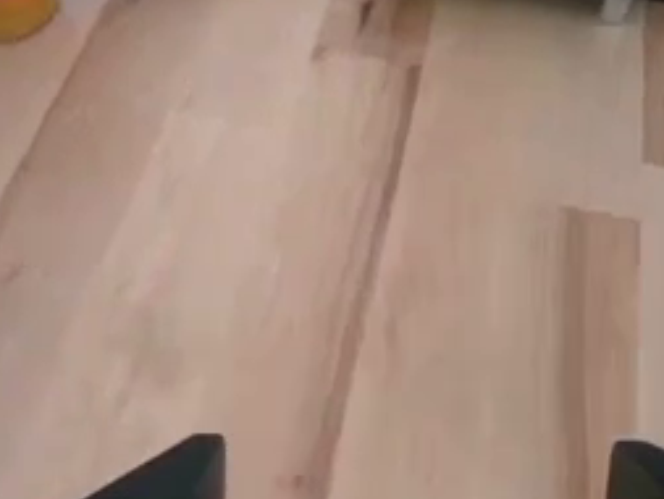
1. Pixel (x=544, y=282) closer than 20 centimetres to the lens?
Nope.
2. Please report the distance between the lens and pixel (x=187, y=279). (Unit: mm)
294
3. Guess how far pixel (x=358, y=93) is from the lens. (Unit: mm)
350
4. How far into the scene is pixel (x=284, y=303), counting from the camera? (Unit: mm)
291
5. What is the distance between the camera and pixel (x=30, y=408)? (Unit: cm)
26
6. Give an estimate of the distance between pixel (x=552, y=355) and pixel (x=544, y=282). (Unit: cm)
3
